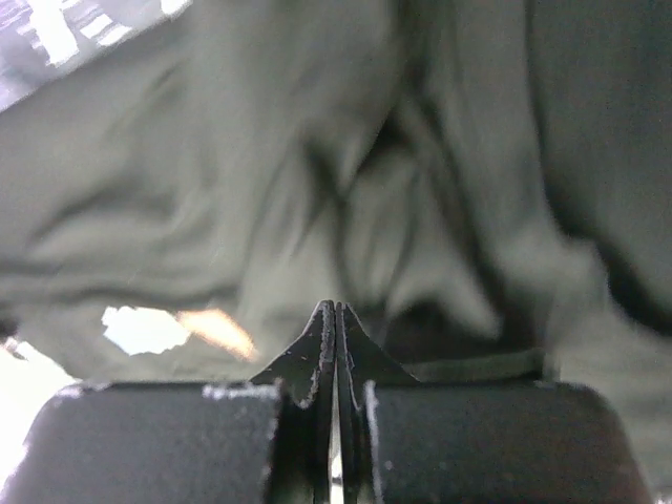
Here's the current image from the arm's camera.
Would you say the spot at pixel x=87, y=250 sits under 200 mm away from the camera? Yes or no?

no

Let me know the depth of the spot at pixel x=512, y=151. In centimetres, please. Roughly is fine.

12 cm

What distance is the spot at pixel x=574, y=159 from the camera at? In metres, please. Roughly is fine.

0.12 m

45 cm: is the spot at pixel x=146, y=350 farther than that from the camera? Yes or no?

no

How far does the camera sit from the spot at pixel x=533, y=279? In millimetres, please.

150 mm

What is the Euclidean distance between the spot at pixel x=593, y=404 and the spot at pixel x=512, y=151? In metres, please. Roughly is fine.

0.11 m

